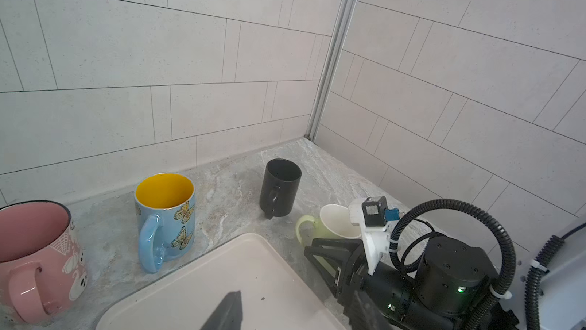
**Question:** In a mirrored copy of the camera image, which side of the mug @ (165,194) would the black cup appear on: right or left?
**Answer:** Left

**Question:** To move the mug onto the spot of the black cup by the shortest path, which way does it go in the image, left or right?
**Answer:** Right

